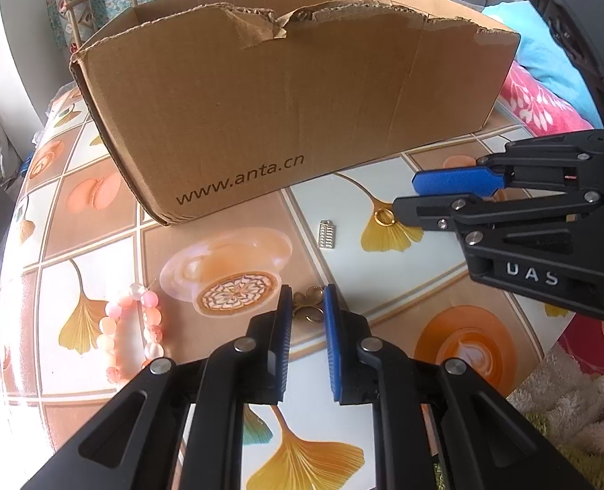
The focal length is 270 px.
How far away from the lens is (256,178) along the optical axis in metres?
0.15

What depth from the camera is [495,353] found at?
0.11 meters

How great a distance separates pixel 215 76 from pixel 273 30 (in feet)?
0.10

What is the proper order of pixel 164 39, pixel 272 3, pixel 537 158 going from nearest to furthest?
pixel 164 39, pixel 537 158, pixel 272 3

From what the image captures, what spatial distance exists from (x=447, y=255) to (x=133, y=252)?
0.19 meters

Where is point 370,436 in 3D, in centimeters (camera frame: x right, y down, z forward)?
(3.0, 8.6, 9.8)

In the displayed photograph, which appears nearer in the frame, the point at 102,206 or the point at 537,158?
the point at 537,158

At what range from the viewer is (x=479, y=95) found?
164 millimetres

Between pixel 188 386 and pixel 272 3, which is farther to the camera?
pixel 272 3

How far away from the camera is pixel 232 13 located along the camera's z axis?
0.223 ft

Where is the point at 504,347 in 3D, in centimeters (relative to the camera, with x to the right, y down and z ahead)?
(11.2, 6.0, 11.5)

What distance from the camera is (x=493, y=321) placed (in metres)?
0.12

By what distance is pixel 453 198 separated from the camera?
0.12 meters

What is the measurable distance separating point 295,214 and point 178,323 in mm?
88

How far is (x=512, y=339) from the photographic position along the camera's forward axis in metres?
0.12

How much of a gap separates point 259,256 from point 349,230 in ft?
0.17

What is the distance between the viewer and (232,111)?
0.11 meters

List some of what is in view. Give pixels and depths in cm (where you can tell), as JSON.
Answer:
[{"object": "pink bead bracelet", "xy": [128, 330]}, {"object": "cardboard box", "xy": [289, 99], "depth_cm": 11.3}, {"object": "fluffy rug", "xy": [574, 411]}, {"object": "gold ring", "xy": [385, 217]}, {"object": "gold flower charm", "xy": [308, 307], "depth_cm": 13.0}]
